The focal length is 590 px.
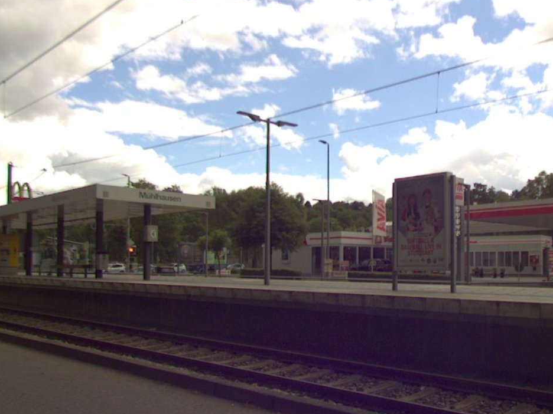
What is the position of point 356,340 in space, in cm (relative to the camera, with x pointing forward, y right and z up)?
(1018, 142, -229)

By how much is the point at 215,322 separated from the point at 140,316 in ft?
11.4

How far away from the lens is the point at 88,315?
1866cm

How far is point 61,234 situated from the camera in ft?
84.0

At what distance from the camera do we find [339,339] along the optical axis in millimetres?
10517

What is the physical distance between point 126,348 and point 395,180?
5954 millimetres

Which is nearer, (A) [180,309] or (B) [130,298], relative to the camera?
(A) [180,309]

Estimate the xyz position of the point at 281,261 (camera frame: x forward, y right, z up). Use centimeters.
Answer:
(6376, 66, -572)

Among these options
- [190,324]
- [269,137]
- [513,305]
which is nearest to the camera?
[513,305]

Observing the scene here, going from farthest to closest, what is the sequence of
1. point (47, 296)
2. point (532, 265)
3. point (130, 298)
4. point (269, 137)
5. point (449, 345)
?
point (532, 265), point (47, 296), point (130, 298), point (269, 137), point (449, 345)

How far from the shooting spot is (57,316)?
63.9 ft

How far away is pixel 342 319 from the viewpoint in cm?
1047

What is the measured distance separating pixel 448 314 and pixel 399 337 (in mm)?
1567

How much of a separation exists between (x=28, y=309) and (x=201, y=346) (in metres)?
13.3

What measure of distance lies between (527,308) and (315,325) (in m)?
4.73

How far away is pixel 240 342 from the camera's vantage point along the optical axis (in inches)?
482

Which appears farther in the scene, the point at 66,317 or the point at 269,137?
the point at 66,317

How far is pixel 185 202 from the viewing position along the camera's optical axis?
65.3 feet

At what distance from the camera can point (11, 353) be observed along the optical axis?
10.0 meters

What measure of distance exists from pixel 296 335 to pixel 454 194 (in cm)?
403

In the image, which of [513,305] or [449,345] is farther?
[449,345]

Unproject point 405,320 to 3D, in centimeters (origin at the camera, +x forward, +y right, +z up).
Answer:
(939, 211, -180)

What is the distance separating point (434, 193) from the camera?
11.2m
